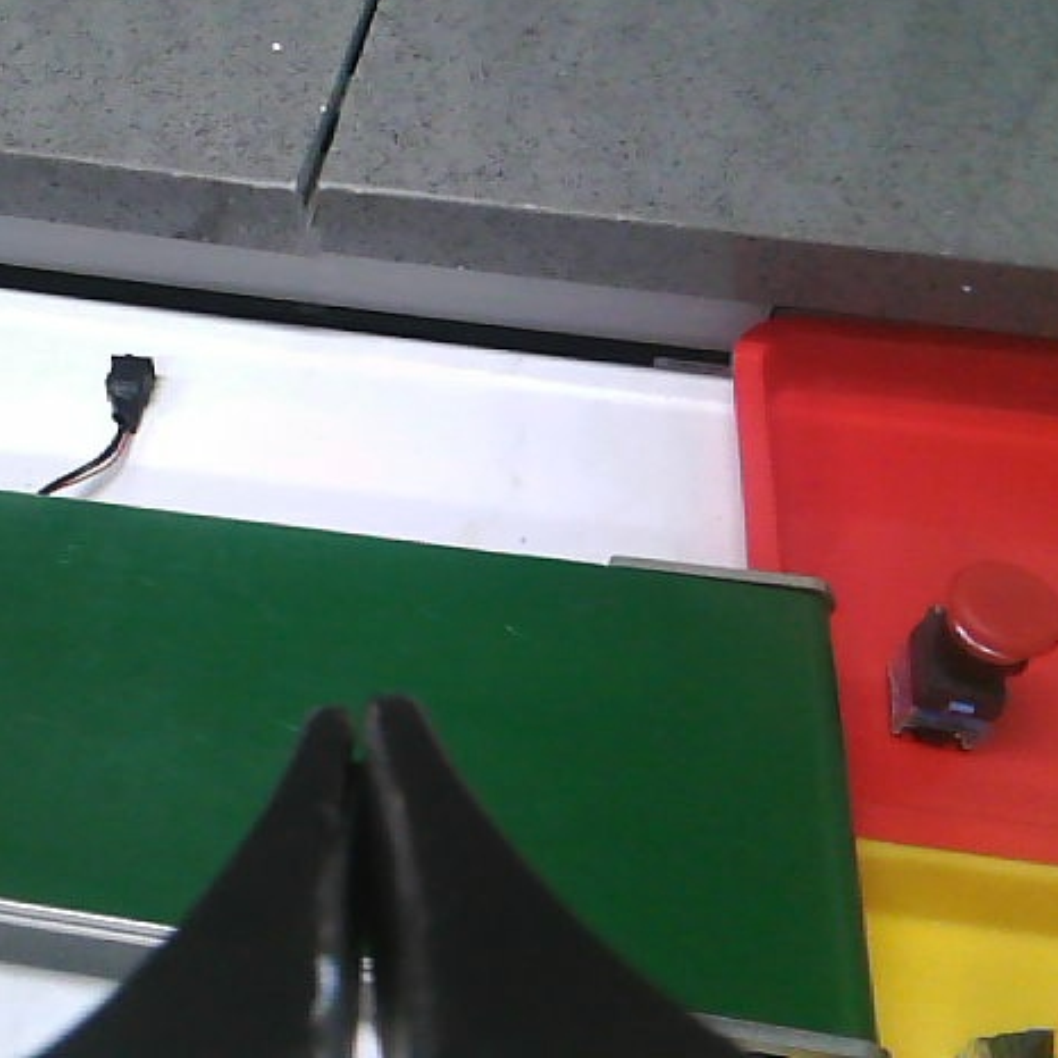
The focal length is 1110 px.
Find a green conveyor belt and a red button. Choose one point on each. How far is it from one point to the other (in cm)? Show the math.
Green conveyor belt: at (19, 695), depth ~ 38.1 cm
Red button: at (1006, 616), depth ~ 38.3 cm
Difference across the image ~ 33.8 cm
Depth difference = 38.3 - 38.1 = 0.2 cm
Distance = sqrt(difference across the image**2 + depth difference**2) = sqrt(33.8**2 + 0.2**2) = 33.8 cm
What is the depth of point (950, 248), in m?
0.467
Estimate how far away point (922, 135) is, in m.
0.520
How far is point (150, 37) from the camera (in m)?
0.592
